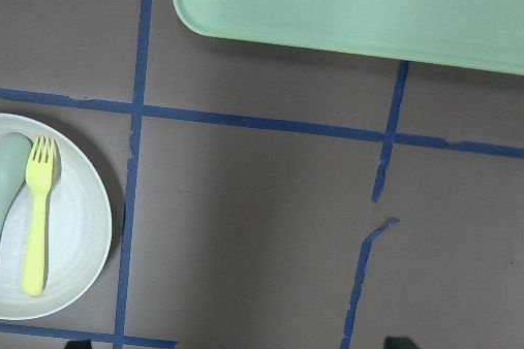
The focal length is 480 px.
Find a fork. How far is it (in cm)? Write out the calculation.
Location: (40, 162)
Edges: (29, 294), (42, 137)
Size in the image = √((42 − 29)² + (294 − 137)²) = 158 px
Real size ≈ 15.5 cm
Distance = focal length × real size / size in the image = 480 × 15.5 / 158 = 47.1 cm
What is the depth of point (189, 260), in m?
0.49
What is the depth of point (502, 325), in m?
0.51
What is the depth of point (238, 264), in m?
0.49
